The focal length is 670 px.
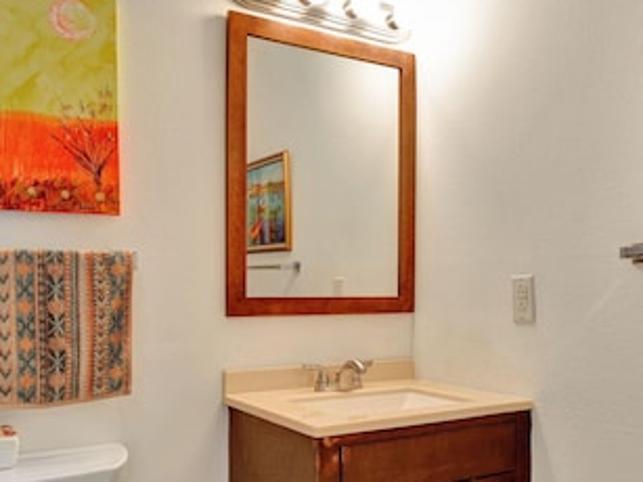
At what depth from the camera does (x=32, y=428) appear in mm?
1571

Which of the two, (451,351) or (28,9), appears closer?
(28,9)

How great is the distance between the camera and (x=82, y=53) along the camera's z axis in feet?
5.59

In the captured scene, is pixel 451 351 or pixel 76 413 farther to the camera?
pixel 451 351

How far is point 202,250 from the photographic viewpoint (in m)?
1.85

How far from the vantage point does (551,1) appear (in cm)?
178

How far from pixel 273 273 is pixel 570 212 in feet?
2.69

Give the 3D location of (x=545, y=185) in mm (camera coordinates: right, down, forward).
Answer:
(570, -135, 1752)

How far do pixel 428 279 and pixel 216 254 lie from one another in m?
0.69

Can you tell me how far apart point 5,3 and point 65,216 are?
50 cm

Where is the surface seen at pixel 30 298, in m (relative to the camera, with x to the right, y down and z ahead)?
(-0.66, 0.13, 1.52)

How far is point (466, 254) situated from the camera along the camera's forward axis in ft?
6.54

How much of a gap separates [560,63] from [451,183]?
0.47 meters

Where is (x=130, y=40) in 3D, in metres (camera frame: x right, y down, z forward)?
(-0.49, -0.51, 1.80)

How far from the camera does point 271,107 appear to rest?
199 centimetres

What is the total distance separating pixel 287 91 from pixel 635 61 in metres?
0.92

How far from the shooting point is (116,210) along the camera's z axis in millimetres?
1711

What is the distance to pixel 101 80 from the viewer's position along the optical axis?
172 centimetres

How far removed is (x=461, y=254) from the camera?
2.01 meters

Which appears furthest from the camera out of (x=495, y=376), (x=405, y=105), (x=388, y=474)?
(x=405, y=105)

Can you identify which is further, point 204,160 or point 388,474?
point 204,160

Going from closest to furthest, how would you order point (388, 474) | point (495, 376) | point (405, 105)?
point (388, 474) < point (495, 376) < point (405, 105)

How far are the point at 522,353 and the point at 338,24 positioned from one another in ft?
3.64
